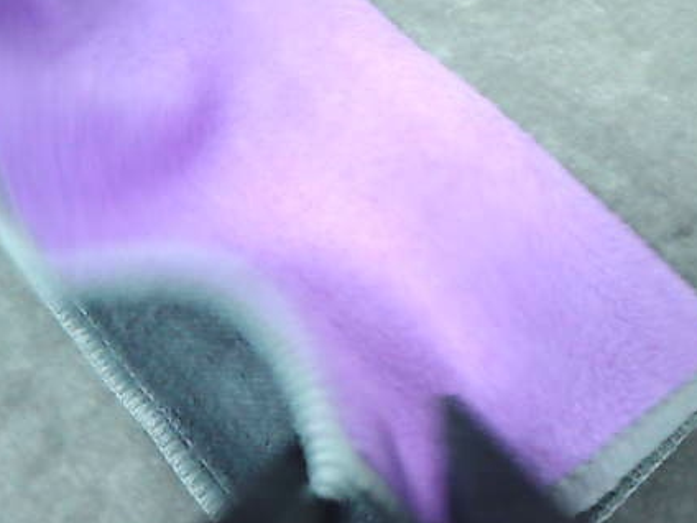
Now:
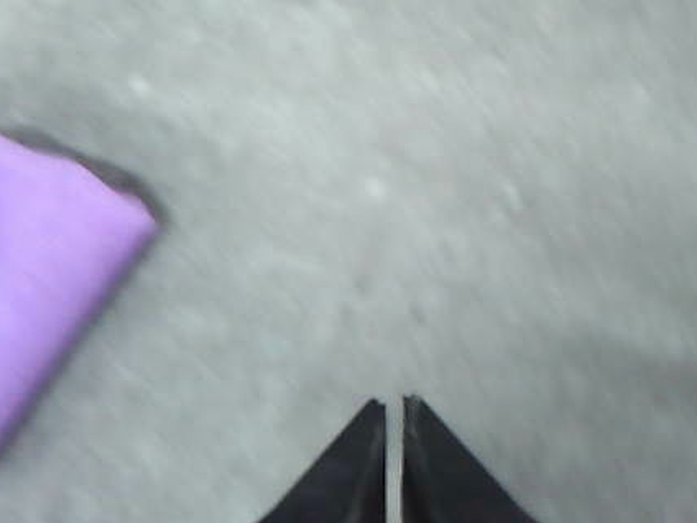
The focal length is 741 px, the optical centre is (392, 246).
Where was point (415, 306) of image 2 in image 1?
out of view
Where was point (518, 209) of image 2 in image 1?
out of view
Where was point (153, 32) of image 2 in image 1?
out of view
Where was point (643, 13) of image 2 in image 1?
out of view
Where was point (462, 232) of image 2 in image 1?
out of view
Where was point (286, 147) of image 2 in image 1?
[607, 5]
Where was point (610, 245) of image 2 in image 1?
out of view
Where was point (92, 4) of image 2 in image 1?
out of view
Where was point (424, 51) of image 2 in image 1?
out of view
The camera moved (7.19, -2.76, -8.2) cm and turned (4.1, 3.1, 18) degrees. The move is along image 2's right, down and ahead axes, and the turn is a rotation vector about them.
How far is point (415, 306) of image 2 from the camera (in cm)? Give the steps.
Match in image 1: out of view, so can't triangulate
Depth ≈ 26.8 cm
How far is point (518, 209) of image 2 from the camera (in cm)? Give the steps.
Match in image 1: out of view, so can't triangulate
Depth ≈ 27.6 cm
